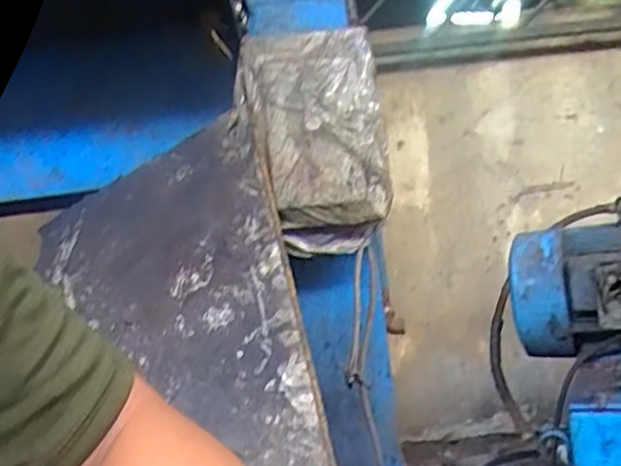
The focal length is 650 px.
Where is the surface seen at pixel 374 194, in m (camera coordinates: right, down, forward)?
(0.088, -0.053, 0.886)

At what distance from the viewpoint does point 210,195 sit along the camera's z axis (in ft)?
2.97

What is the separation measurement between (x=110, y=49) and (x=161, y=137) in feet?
0.50

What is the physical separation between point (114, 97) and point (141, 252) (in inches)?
9.59

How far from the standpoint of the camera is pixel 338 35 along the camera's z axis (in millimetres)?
899

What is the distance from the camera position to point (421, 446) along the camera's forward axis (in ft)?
4.71

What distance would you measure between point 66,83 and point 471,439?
1.10m

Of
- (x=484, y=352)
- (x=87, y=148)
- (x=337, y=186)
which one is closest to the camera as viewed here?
(x=337, y=186)

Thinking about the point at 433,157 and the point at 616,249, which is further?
the point at 433,157

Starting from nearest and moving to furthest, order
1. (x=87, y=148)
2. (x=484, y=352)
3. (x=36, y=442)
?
(x=36, y=442) < (x=87, y=148) < (x=484, y=352)

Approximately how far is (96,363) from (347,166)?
631mm

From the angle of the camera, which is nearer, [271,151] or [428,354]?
[271,151]

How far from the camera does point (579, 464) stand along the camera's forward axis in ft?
2.34

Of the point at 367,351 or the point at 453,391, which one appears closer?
the point at 367,351

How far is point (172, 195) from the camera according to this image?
37.34 inches

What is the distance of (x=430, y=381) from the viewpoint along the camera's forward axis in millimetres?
1529

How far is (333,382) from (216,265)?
0.30 meters

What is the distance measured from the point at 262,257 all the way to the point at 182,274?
0.423ft

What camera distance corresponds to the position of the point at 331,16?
0.97 meters

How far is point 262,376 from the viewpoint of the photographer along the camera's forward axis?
83.3 cm

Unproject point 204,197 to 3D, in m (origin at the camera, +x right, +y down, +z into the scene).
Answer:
(-0.149, -0.049, 0.911)

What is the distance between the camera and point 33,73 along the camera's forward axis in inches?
41.42

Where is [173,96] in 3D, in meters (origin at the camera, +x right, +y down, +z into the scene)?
(-0.198, -0.198, 0.948)
